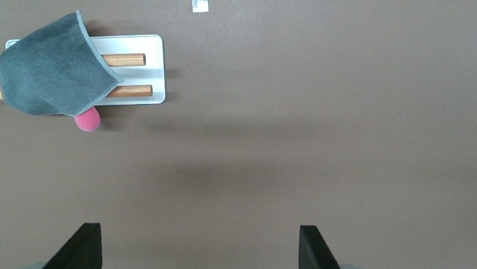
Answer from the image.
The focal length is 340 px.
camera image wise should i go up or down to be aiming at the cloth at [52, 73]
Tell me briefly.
Up in the wrist-cam view.
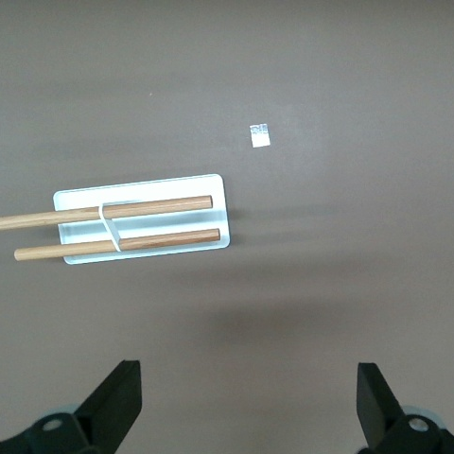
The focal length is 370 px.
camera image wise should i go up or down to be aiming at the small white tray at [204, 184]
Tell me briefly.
Up in the wrist-cam view.
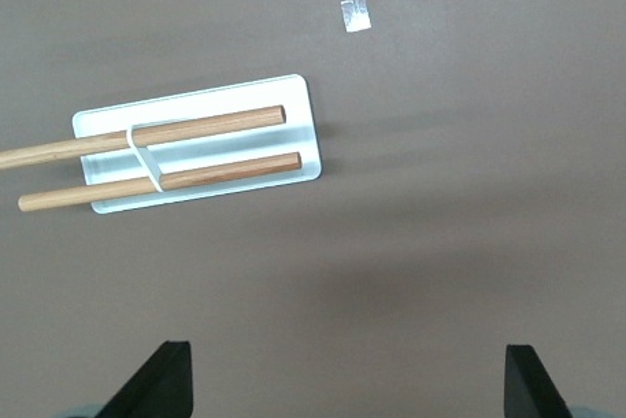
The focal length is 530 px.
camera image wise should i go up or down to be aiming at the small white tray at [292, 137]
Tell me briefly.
Up in the wrist-cam view.
